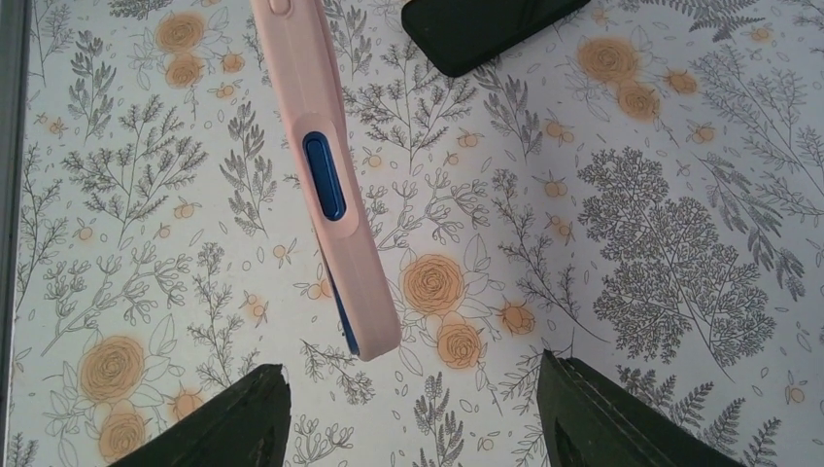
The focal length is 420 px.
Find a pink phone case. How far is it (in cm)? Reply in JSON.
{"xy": [292, 26], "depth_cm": 7.9}
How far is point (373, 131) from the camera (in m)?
0.302
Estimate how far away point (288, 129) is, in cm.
8.5
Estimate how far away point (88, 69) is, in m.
0.328
